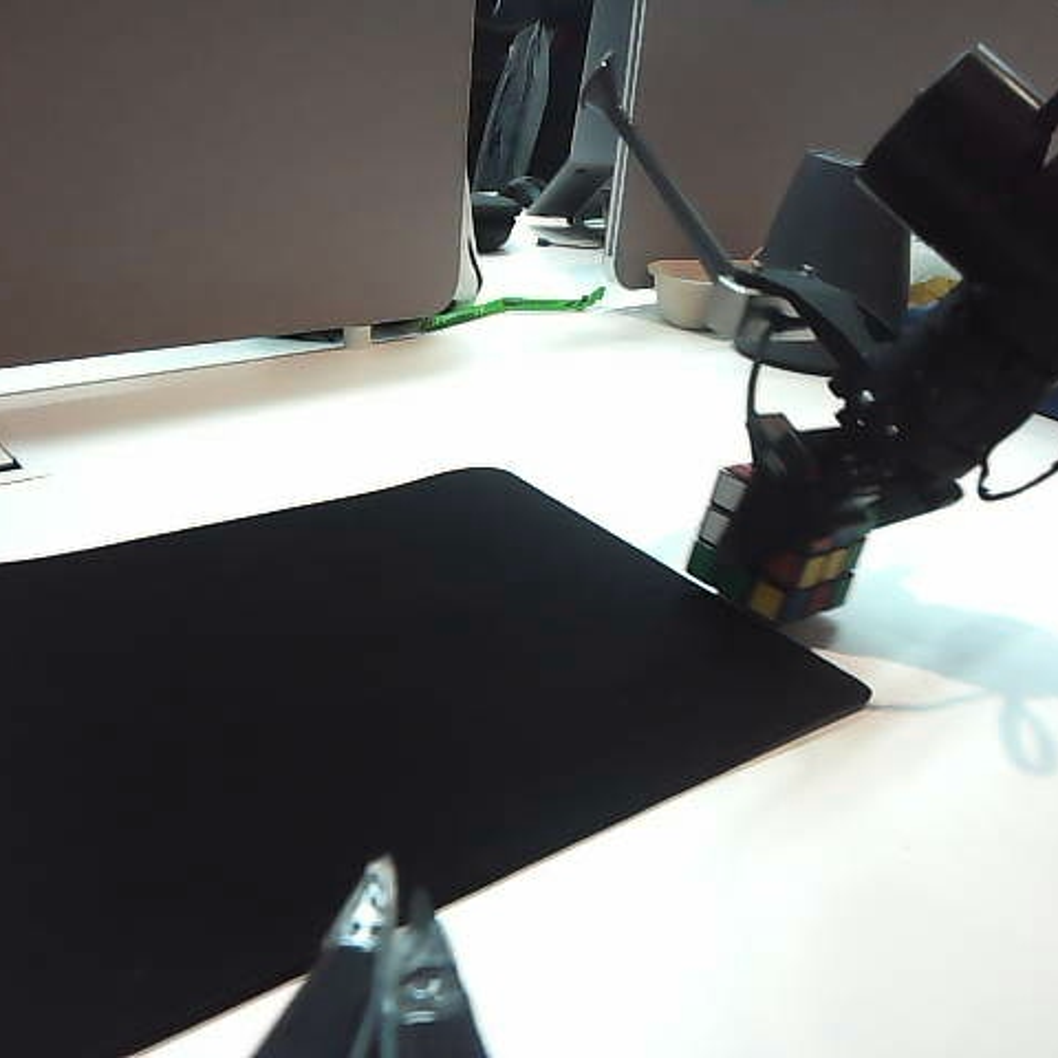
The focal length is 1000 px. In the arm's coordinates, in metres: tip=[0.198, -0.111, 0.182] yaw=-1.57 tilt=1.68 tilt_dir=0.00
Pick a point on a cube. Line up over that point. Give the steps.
Cube: pixel (805, 574)
Spot straight below the gripper: below the image
Offset right in the image ≈ 0.144 m
Offset up in the image ≈ 0.330 m
Image right, in the arm's axes = (cos(yaw), sin(yaw)) = (cos(-1.57), sin(-1.57)) = (0.001, -1.000)
Image up, in the arm's axes = (-sin(yaw), cos(yaw)) = (1.000, 0.001)
Move = offset right × image right + offset up × image up = 0.144 × (0.001, -1.000) + 0.330 × (1.000, 0.001) = (0.330, -0.144) m
Goal = tip + move = (0.198, -0.111) + (0.330, -0.144) = (0.528, -0.255) m
Distance to move = √(0.330² + (-0.144)²) = 0.360 m
Lined up to begin with (within 0.02 m)? 0.360 ≥ 0.02, so no
